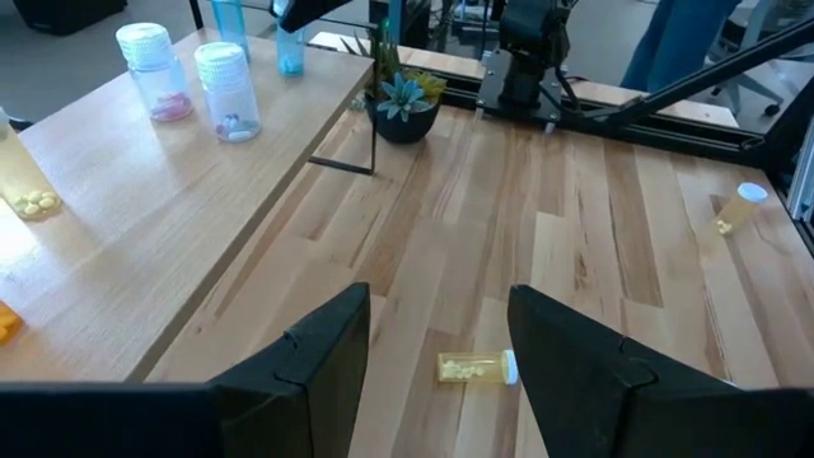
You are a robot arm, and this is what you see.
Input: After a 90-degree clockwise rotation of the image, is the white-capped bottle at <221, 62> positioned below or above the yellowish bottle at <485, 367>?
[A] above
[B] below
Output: [A] above
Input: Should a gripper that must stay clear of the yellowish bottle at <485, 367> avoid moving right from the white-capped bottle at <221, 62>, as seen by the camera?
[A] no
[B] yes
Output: [B] yes
